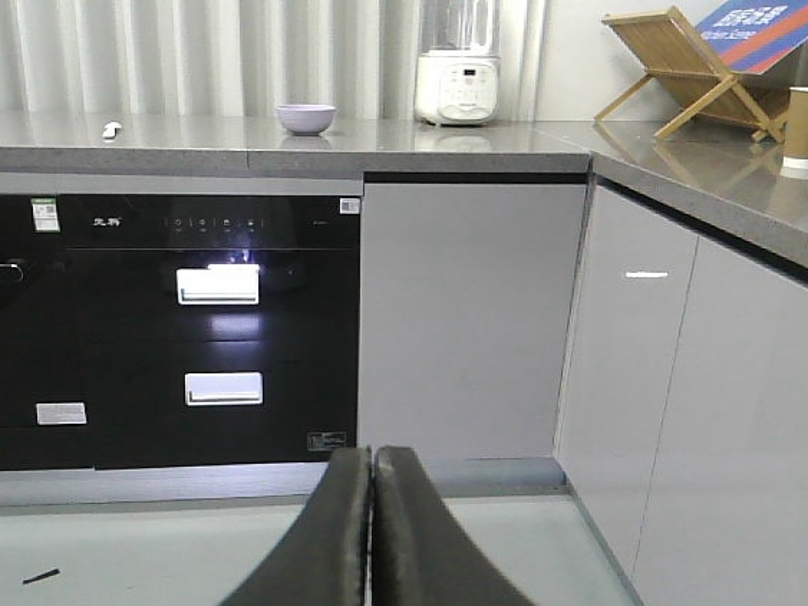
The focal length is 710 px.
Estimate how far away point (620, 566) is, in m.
1.329
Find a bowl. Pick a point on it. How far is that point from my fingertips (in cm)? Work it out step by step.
Where the fingertips would meet: pixel (377, 499), depth ≈ 12.0 cm
Bowl: pixel (304, 118), depth ≈ 155.1 cm
Forward = object depth − fingertip depth = 155.1 − 12.0 = 143.1 cm
Right of the fingertips ≈ -15.6 cm
Down from the fingertips ≈ -47.2 cm
Distance = √(forward² + right² + down²) = √(143.1² + (-15.6)² + (-47.2)²) = 151.5 cm
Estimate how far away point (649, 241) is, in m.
1.211
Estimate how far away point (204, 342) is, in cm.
145.9
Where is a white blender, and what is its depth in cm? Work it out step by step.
Location: (459, 29)
Opposite edges: (418, 62), (498, 62)
Apparent size = 498 − 418 = 80 px
True size ≈ 20.6 cm
Distance = focal length × true size ÷ apparent size = 710 × 20.6 ÷ 80 = 182.8 cm
